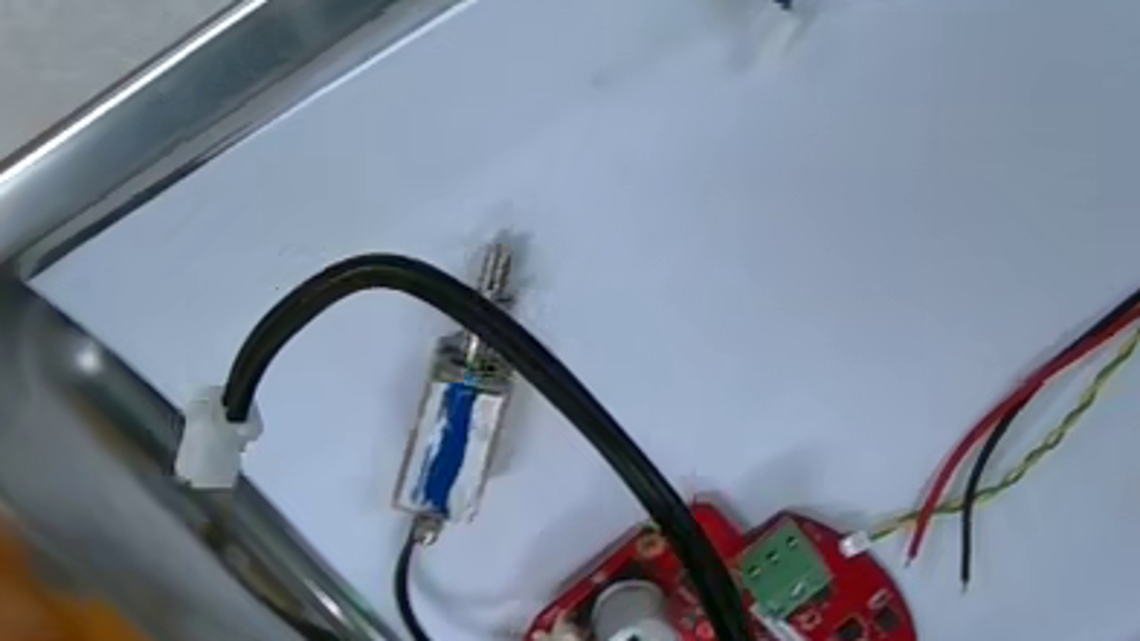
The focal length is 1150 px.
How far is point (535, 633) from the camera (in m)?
0.23
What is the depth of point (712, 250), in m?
0.21
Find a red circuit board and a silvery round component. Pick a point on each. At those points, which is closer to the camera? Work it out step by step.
Red circuit board: at (857, 627), depth: about 24.9 cm
Silvery round component: at (622, 622), depth: about 22.2 cm
Comparison: 22.2 < 24.9
Closer: silvery round component
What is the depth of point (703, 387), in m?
0.23
